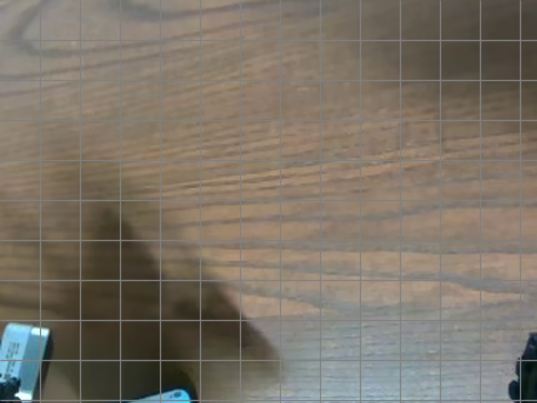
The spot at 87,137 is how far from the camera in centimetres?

39.0 cm

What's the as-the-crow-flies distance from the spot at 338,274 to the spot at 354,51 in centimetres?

13.9 cm

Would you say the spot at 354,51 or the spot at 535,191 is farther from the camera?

The spot at 354,51

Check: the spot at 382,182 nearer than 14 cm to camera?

No

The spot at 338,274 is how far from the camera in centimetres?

30.7 cm

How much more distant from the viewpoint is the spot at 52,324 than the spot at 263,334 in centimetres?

5.8 cm

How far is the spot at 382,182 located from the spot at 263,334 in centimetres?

11.8 cm

